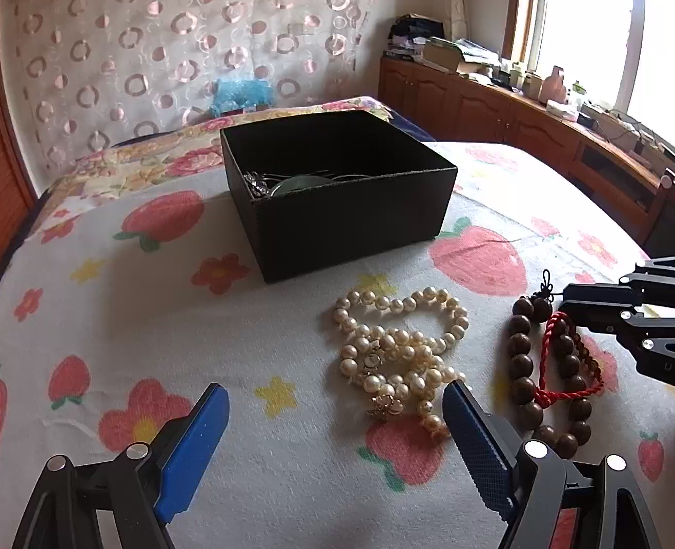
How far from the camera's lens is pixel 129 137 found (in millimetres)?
1528

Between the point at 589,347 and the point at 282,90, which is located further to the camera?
the point at 282,90

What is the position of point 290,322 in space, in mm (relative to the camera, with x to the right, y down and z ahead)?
(-25, 25, 163)

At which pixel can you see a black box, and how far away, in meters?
(337, 194), 0.158 meters

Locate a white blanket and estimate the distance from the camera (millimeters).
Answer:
(142,312), 161 millimeters

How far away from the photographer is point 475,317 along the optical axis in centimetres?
17.0

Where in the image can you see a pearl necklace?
[399, 348]

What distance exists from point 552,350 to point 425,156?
0.151 metres

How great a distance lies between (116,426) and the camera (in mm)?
112

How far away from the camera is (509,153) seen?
0.382 m

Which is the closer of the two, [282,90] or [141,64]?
[141,64]

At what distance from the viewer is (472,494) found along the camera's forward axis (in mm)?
101

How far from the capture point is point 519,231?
9.43 inches

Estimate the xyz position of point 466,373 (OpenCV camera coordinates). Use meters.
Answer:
(0.065, 0.049, 0.144)

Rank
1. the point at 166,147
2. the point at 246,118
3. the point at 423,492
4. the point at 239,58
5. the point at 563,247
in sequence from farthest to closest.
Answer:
the point at 239,58 → the point at 246,118 → the point at 166,147 → the point at 563,247 → the point at 423,492

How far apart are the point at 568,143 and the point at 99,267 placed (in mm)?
1469

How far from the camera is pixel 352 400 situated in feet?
0.436

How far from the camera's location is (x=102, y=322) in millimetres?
154

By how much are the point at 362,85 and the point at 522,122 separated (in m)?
1.239

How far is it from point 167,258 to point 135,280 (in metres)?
0.028
